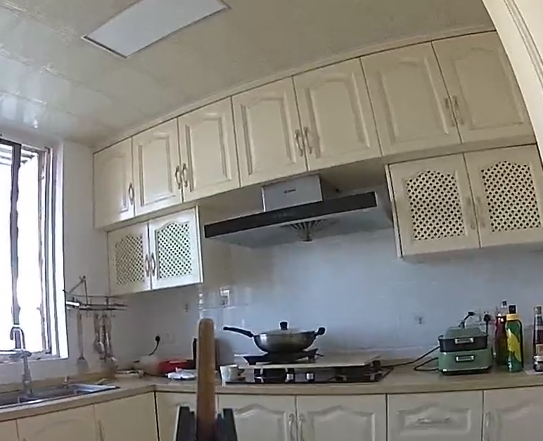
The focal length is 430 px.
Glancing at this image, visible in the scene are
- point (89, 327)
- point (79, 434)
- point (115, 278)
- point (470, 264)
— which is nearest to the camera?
point (79, 434)

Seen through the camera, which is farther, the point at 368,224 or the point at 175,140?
the point at 175,140

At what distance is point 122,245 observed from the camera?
8.815 feet

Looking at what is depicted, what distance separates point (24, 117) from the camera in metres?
2.233

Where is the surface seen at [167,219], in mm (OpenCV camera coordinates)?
(-618, -11, 2546)

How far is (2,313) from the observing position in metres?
2.004

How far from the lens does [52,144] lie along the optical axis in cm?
257.5

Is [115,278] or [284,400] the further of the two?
[115,278]

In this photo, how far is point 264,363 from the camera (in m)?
2.016

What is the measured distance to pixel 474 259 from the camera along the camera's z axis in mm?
2010

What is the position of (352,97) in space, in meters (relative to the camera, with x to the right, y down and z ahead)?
(0.403, -0.606, 2.041)

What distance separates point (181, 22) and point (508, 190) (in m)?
1.579

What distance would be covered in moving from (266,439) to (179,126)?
1773 mm

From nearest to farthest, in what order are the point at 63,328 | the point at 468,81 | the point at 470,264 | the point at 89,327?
the point at 468,81, the point at 470,264, the point at 63,328, the point at 89,327

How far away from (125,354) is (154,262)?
2.205ft

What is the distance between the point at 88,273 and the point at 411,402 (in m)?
2.021

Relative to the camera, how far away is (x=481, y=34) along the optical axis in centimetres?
179.9

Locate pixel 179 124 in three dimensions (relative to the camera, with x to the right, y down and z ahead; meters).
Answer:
(-0.518, -0.574, 2.484)

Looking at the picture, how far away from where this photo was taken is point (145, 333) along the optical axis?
281.8 centimetres

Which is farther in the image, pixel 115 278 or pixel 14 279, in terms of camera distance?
pixel 115 278

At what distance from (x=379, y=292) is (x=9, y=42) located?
215.7cm

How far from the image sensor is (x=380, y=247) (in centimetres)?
224.3

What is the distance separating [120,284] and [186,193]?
79.3 centimetres
